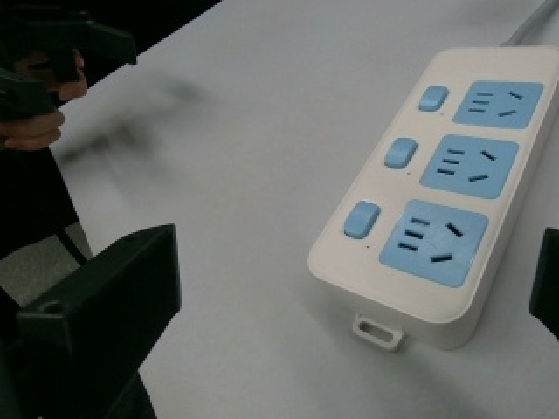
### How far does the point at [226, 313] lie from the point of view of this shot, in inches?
~8.1 in

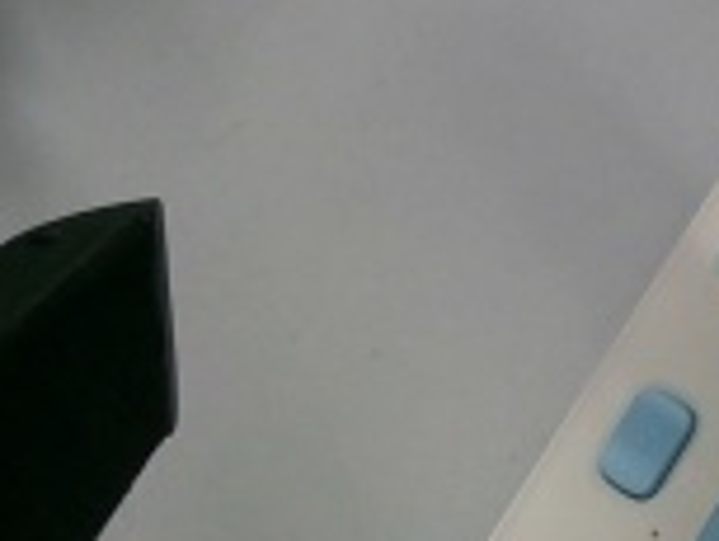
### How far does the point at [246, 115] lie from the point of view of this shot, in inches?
~11.4 in

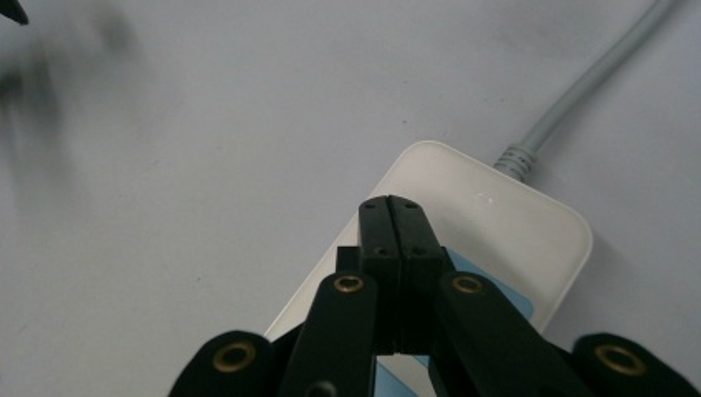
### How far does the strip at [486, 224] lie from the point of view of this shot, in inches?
~4.6 in

